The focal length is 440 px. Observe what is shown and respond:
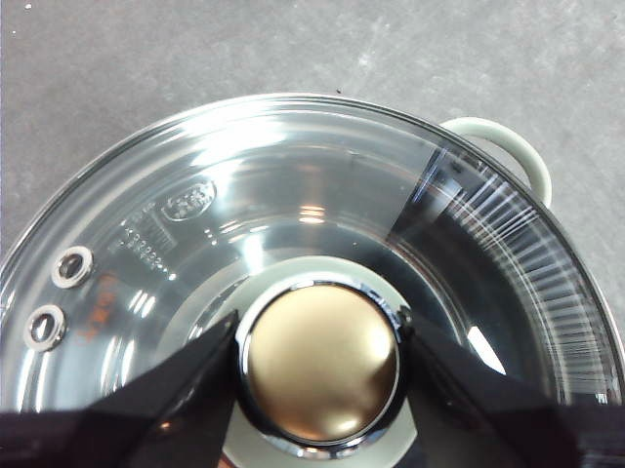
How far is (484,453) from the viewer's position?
8.3 centimetres

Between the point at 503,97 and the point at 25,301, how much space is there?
0.37 m

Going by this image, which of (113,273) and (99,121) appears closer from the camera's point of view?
(113,273)

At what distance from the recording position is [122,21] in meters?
0.39

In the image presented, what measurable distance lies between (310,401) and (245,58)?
1.117ft

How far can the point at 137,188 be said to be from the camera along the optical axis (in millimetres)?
179

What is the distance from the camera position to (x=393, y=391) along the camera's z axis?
0.11m

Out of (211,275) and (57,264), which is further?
(211,275)

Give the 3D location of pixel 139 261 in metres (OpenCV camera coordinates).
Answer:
(-0.075, 0.011, 0.184)

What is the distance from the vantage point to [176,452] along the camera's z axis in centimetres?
9.0

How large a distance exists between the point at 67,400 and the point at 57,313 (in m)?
0.03

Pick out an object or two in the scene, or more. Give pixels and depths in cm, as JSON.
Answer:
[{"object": "knob", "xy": [321, 364], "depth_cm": 10.6}]

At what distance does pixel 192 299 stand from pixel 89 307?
40mm

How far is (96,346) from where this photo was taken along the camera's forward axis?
0.580 ft

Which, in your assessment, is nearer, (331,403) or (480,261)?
(331,403)

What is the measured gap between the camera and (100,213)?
17.5cm

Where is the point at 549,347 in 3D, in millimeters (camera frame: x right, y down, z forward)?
(92, 46, 179)

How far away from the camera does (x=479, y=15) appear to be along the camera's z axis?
0.41 m
